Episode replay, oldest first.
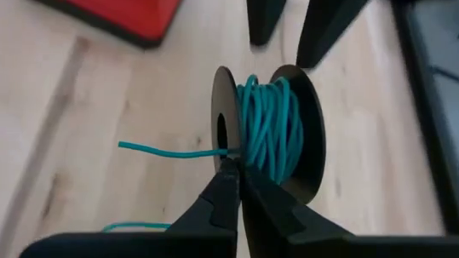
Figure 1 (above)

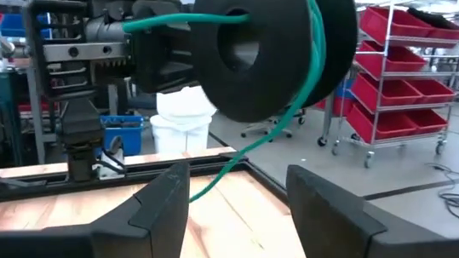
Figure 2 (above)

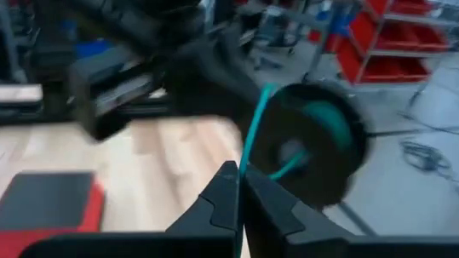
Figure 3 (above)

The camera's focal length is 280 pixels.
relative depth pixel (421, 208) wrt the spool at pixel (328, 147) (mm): 1580
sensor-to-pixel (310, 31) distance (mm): 3601
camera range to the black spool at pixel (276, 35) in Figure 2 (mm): 101
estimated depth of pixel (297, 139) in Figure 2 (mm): 3737
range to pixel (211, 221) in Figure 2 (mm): 461
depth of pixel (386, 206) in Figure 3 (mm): 1681
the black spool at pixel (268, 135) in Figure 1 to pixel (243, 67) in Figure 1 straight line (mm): 138
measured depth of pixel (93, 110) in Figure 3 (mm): 145
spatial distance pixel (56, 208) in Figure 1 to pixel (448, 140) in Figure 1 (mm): 368
